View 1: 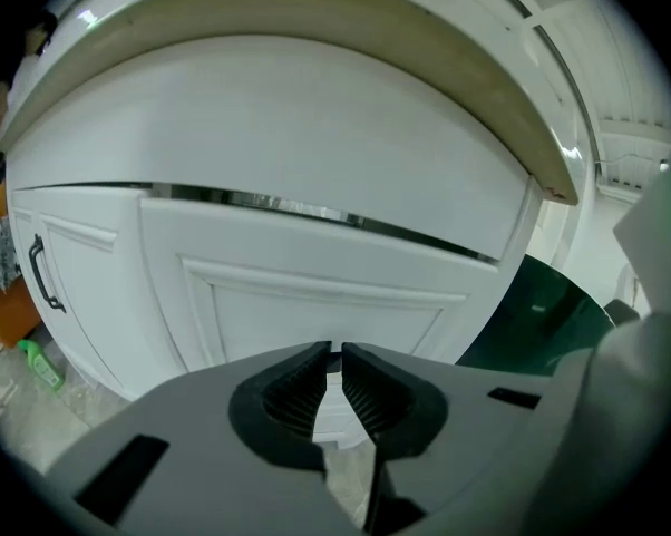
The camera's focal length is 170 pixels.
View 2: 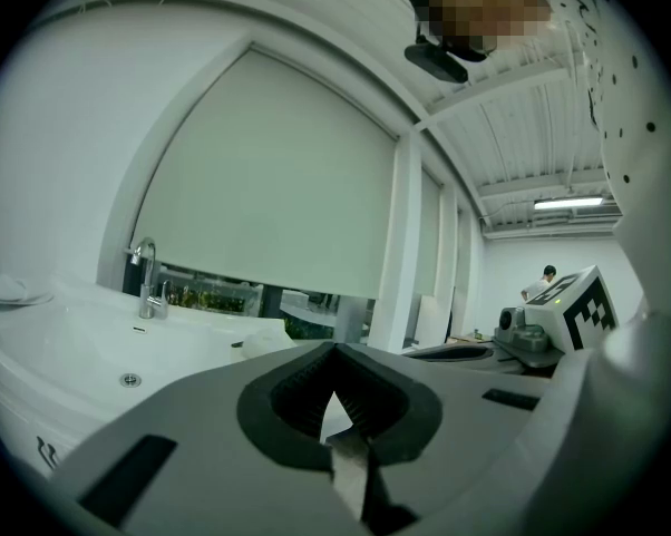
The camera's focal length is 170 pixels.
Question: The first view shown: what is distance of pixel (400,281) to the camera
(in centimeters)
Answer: 12.2cm

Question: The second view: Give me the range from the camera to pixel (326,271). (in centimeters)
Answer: 101.5cm

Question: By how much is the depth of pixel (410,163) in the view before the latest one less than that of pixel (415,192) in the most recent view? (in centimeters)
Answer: 122.0cm

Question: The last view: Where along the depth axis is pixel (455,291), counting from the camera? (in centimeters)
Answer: 242.8cm

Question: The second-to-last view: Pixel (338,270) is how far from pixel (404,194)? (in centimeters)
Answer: 6.8cm

